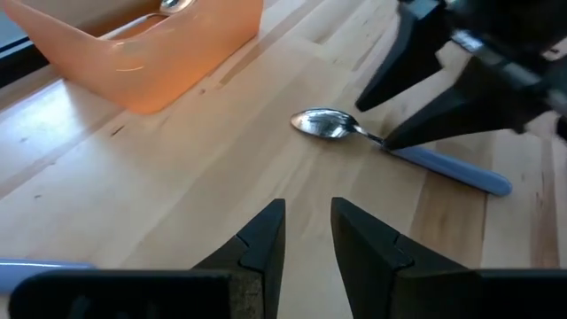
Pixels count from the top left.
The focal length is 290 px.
### Camera view: the orange tray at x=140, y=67 left or right of the gripper?
left

### how far up or down should you move the gripper, in its own frame, to line up on the orange tray in metres? A rough figure will do.
up 0.05 meters

### Advance the TCP 0.2 meters along its approach direction: would it remain short of the orange tray?
no

